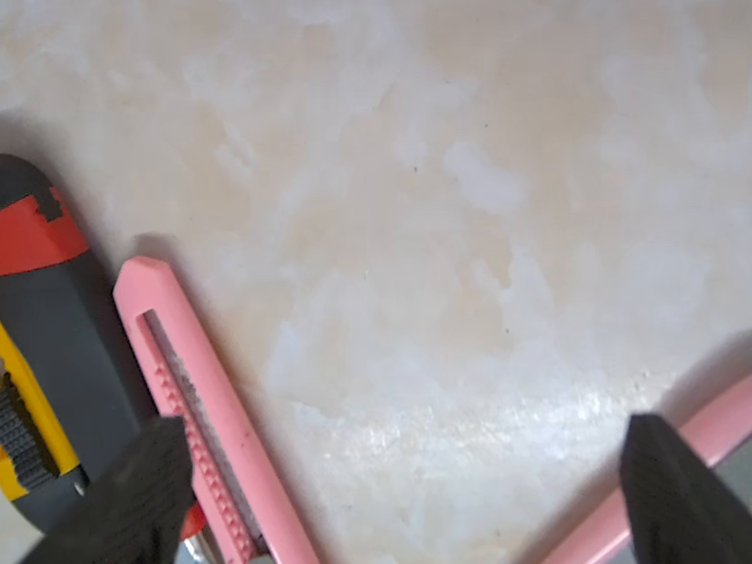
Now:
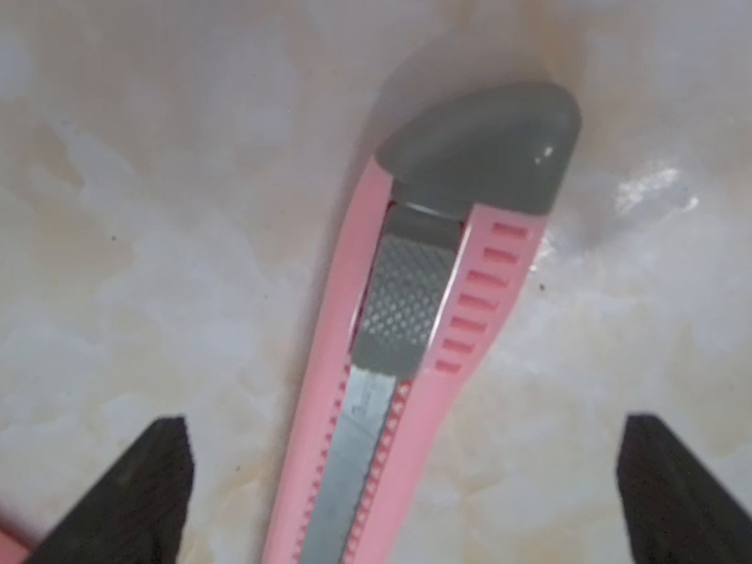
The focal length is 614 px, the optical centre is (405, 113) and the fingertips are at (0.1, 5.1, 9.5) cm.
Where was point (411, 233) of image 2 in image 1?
out of view
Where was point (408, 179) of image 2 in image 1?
out of view
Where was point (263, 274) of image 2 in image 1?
[602, 406]
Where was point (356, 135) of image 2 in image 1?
[724, 348]
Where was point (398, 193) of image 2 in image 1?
out of view
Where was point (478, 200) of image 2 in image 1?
out of view
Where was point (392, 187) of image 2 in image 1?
out of view
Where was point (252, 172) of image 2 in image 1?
[636, 338]
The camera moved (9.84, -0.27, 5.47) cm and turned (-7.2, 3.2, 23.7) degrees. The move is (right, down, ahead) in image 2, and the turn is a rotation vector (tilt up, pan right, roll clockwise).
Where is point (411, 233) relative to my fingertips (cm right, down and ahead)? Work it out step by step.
Match in image 1: out of view, so can't triangulate
Depth ≈ 11.0 cm
Right of the camera ≈ 0.1 cm
Down from the camera ≈ 2.0 cm
From the fingertips = (right, down, depth) − fingertips = (0.1, 2.0, 11.0) − (0.1, 5.1, 9.5) = (0.0, -3.1, 1.5) cm
Between the fingers? no
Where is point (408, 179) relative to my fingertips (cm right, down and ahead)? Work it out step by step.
Match in image 1: out of view, so can't triangulate
Depth ≈ 10.7 cm
Right of the camera = (x − centre x) × depth ÷ focal length = (408 − 405) × 10.7 ÷ 614 = 0.1 cm
Down from the camera = (y − centre y) × depth ÷ focal length = (179 − 113) × 10.7 ÷ 614 = 1.2 cm
From the fingertips = (right, down, depth) − fingertips = (0.1, 1.2, 10.7) − (0.1, 5.1, 9.5) = (0.0, -3.9, 1.2) cm
Between the fingers? no
